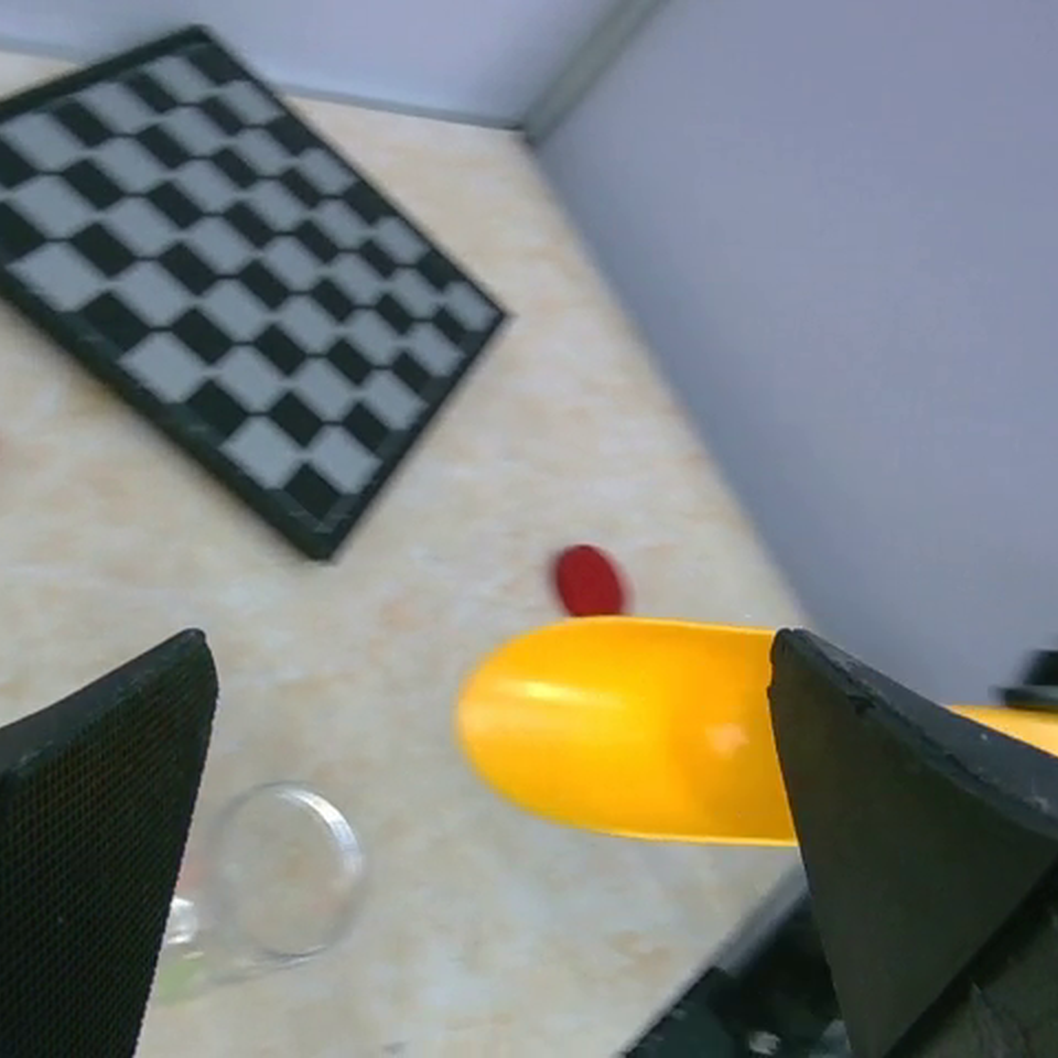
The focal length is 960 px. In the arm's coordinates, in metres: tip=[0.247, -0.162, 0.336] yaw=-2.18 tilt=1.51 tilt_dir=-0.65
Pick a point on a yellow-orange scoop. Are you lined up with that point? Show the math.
Yellow-orange scoop: at (616, 728)
Where the gripper would land if lowered straight down: (18, 990)
Offset right in the picture ≈ 0.083 m
Offset up in the picture ≈ 0.033 m
Picture right, in the arm's axes = (cos(yaw), sin(yaw)) = (cos(-2.18), sin(-2.18)) = (-0.572, -0.820)
Picture up, in the arm's axes = (-sin(yaw), cos(yaw)) = (0.820, -0.572)
Move = offset right × picture right + offset up × picture up = 0.083 × (-0.572, -0.820) + 0.033 × (0.820, -0.572) = (-0.020, -0.087) m
New position = tip + move = (0.247, -0.162) + (-0.020, -0.087) = (0.227, -0.249) m
Distance to move = √((-0.020)² + (-0.087)²) = 0.089 m
Lined up (within 0.02 m)? 0.089 ≥ 0.02, so no
